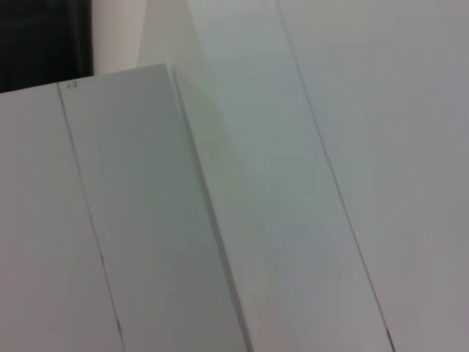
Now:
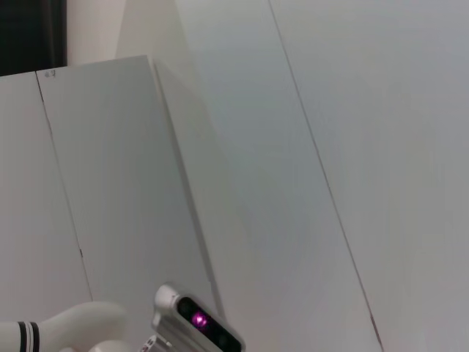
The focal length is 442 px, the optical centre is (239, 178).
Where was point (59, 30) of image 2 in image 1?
[85, 39]
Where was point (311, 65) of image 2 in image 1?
[321, 73]
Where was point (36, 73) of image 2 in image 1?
[58, 85]
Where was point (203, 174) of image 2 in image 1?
[222, 181]
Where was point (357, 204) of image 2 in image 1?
[372, 215]
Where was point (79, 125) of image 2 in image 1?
[101, 135]
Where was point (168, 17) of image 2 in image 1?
[184, 25]
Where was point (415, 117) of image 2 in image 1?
[427, 127]
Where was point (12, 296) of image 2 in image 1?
[40, 304]
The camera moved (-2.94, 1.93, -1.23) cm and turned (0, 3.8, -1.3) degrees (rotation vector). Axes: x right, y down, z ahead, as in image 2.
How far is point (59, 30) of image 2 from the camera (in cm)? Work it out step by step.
Match in image 1: (85, 39)
Lens distortion: small
With the camera's turn undone = (85, 39) rotated by (0, -3.8, 1.3) degrees = (55, 32)
Shift in x = 55 - 59 = -4 px, too small to triangulate
Depth by eye ~ 317.9 cm
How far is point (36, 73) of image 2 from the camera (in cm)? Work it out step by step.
Match in image 1: (58, 85)
Lens distortion: small
With the camera's turn undone = (58, 85) rotated by (0, -3.8, 1.3) degrees = (25, 78)
Shift in x = 25 - 36 = -11 px
Pixels from centre = 25 - 239 = -214 px
Depth = (focal length * move right - pixels from centre * move ahead) / shift = (442 * (-2.94) - (-214) * (-1.23)) / (-11) = (-1299.48 - 263.22) / (-11) = -1562.7 / (-11) = 142.1 cm
